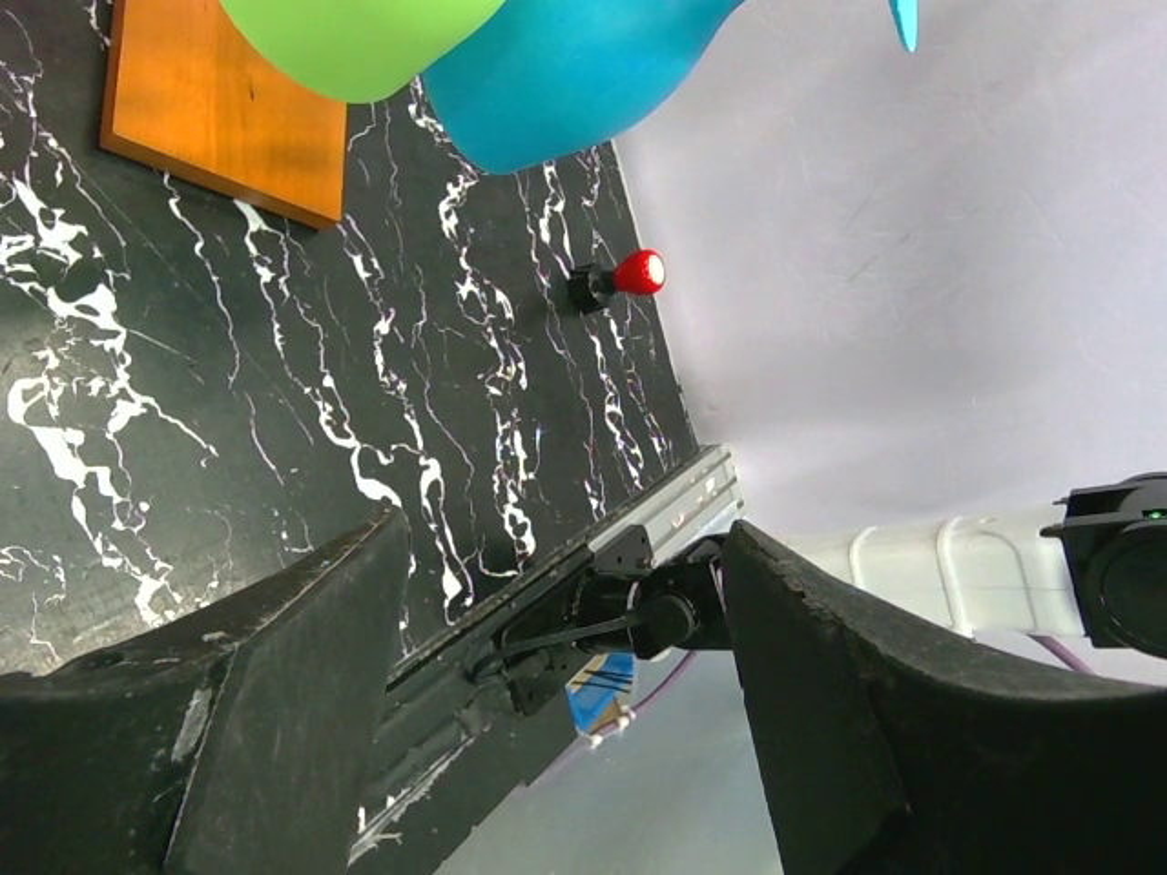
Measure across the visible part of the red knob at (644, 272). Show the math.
Physical span ≈ 4.2 cm
Edge pixels: (613, 272), (664, 272)
Span in pixels = 664 − 613 = 51 px
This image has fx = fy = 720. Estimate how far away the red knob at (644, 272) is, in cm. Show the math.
Depth = focal length × physical span ÷ span in pixels = 720 × 4.2 ÷ 51 = 59.3 cm
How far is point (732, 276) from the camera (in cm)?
70.2
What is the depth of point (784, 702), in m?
0.10
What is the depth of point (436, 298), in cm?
49.3
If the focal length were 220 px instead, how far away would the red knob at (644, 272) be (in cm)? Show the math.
Depth = focal length × physical span ÷ span in pixels = 220 × 4.2 ÷ 51 = 18.1 cm
